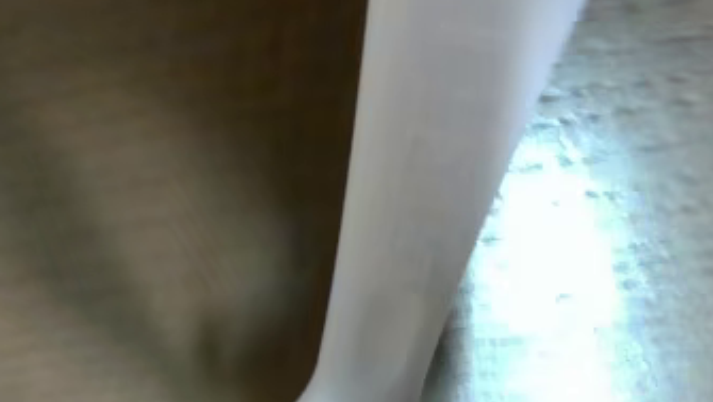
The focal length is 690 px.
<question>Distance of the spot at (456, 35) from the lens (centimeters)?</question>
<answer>6.3</answer>
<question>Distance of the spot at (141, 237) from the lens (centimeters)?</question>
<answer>8.1</answer>
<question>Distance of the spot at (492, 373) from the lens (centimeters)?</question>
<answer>9.5</answer>
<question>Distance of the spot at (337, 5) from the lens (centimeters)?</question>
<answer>6.6</answer>
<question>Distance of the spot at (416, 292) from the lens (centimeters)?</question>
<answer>7.6</answer>
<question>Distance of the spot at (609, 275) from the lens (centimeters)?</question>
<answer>8.5</answer>
